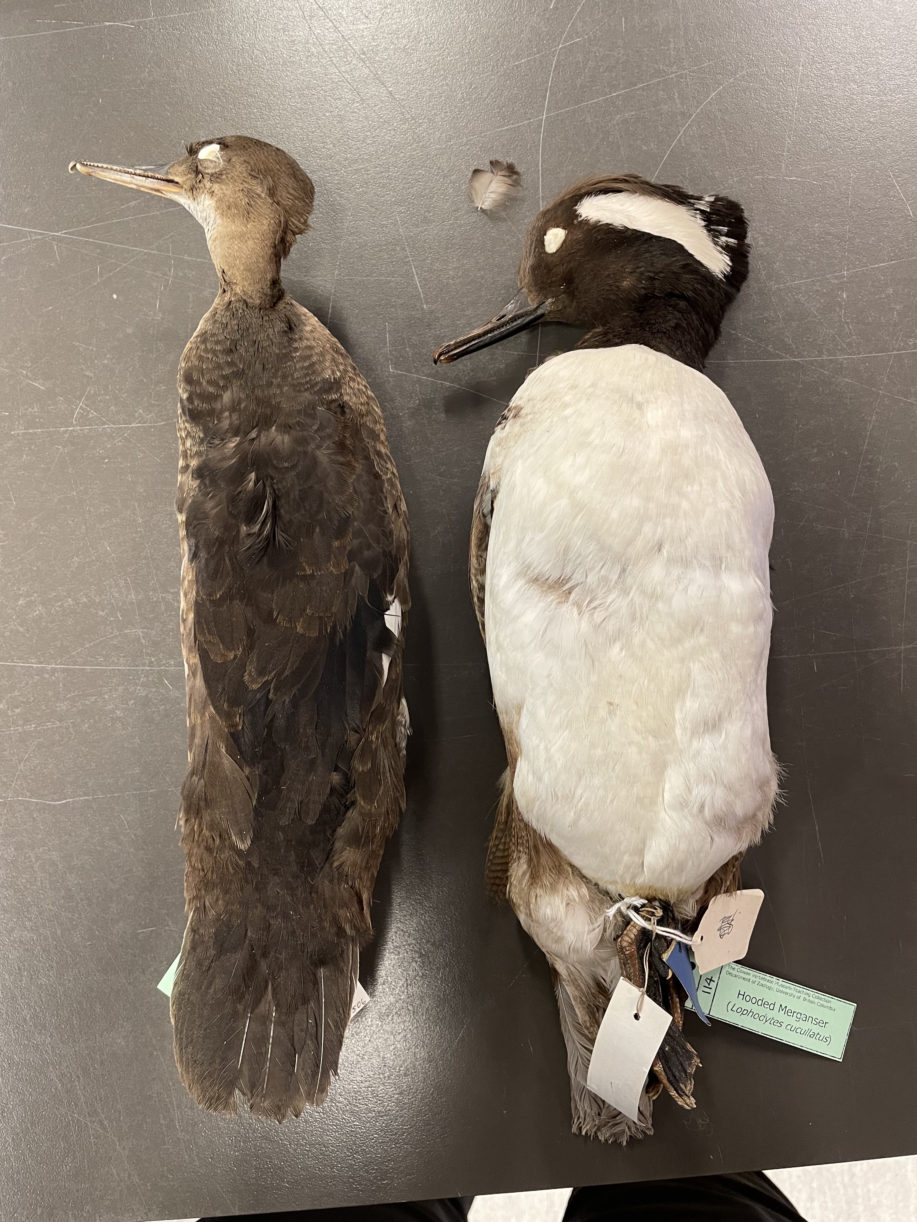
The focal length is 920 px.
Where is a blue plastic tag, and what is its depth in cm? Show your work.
Location: (686, 975)
Endpoints: (674, 943), (708, 1025)
Size in pixels = √((708 − 674)² + (1025 − 943)²) = 89 px
True size ≈ 3.4 cm
Depth = focal length × true size ÷ size in pixels = 920 × 3.4 ÷ 89 = 35.1 cm
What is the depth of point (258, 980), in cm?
35.7
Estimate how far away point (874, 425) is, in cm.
43.6
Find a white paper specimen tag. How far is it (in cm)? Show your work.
Location: (626, 1049)
Endpoints: (614, 1106), (638, 989)
Size in pixels = √((638 − 614)² + (1106 − 989)²) = 119 px
True size ≈ 4.6 cm
Depth = focal length × true size ÷ size in pixels = 920 × 4.6 ÷ 119 = 35.6 cm
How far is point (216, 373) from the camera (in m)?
0.367
